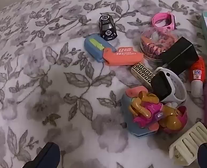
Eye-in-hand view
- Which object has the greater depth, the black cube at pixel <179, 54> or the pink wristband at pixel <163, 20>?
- the pink wristband
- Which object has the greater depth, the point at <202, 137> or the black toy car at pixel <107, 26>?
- the black toy car at pixel <107, 26>
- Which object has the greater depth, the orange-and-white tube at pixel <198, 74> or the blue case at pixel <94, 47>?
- the blue case
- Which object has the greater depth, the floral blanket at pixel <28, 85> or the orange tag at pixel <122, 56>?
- the floral blanket
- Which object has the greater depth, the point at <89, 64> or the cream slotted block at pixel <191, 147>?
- the point at <89, 64>
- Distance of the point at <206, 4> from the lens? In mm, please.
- 350 mm
